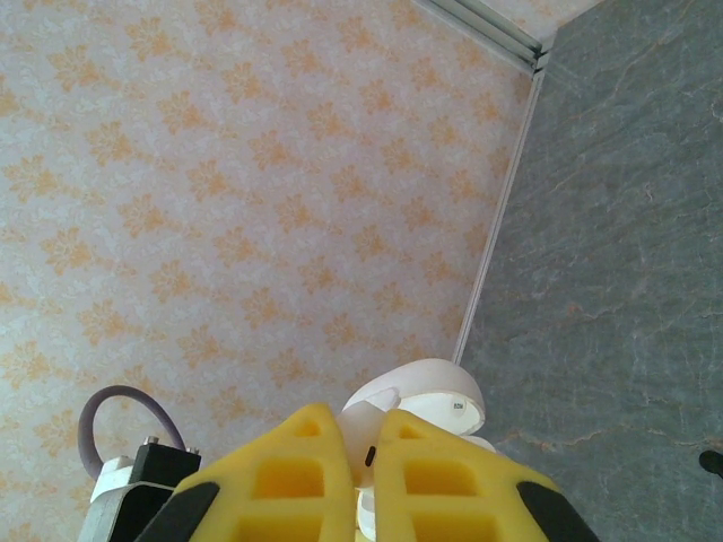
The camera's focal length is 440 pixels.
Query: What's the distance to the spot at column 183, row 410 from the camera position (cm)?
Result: 58.9 centimetres
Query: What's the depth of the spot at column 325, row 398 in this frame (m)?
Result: 0.663 metres
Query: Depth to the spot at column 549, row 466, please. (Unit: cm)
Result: 44.8 centimetres
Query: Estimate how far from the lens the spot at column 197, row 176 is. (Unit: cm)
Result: 58.7 centimetres
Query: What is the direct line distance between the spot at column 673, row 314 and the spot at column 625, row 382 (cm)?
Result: 7.5 centimetres
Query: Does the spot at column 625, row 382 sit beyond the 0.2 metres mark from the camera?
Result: yes
